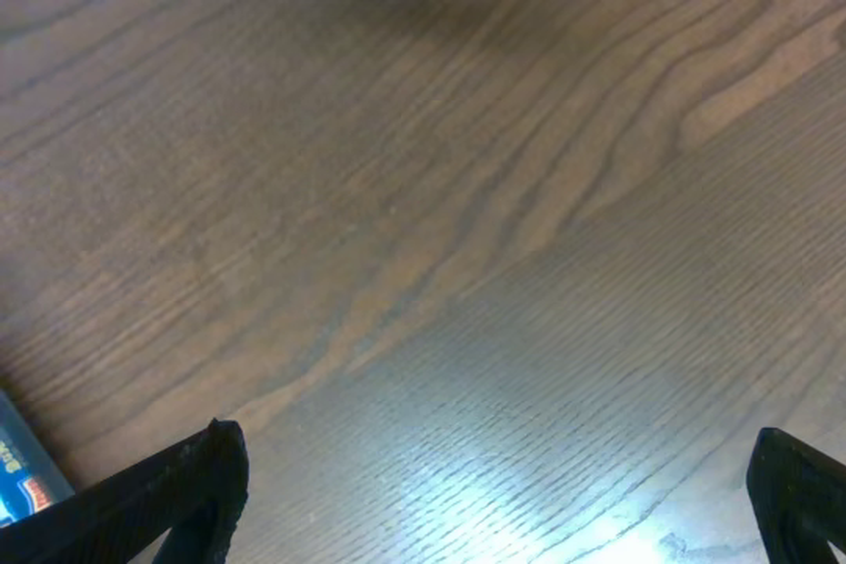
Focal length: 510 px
Say how far the tool tip is from the dark green Zam-Buk box at (36, 488). (in cm) Number only. Answer: 30.6
